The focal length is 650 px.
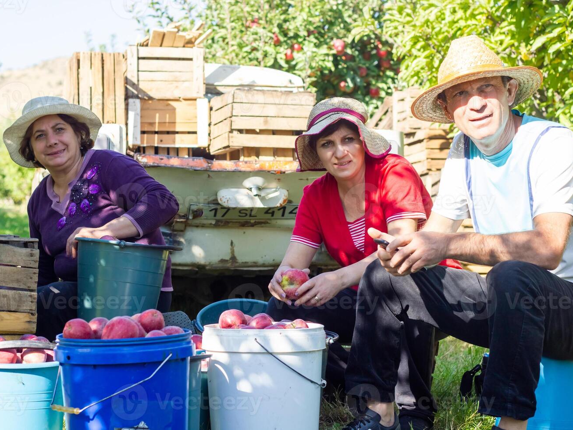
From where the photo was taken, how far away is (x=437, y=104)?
9.82 feet

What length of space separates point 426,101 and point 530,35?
2378 mm

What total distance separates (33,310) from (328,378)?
1.42 meters

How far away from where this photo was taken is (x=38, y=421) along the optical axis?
233 centimetres

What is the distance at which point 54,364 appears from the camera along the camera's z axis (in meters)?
2.31

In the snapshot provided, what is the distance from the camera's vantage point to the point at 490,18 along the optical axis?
5391mm

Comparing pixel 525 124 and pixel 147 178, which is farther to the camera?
pixel 147 178

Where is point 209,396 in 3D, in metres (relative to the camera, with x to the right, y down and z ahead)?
(-0.29, 0.68, 2.42)

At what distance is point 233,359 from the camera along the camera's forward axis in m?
2.34

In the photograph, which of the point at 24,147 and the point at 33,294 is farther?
the point at 24,147

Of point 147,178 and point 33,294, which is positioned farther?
point 147,178

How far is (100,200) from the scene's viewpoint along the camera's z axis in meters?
3.45

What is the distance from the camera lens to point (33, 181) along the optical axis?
727cm

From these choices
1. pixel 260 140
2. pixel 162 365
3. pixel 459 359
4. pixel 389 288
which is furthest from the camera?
pixel 260 140

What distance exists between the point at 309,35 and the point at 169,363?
29.4 feet

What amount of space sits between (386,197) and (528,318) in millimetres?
1021

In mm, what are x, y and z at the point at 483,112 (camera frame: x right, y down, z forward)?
(798, -414, 2638)

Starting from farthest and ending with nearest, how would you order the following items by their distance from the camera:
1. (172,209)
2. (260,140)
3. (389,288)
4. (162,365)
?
(260,140) → (172,209) → (389,288) → (162,365)

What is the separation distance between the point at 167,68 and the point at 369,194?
10.3 feet

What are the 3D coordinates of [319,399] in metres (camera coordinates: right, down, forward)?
(0.13, 0.70, 2.46)

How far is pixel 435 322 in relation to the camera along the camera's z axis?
2.57 m

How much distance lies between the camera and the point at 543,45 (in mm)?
5115

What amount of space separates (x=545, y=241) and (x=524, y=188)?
12.9 inches
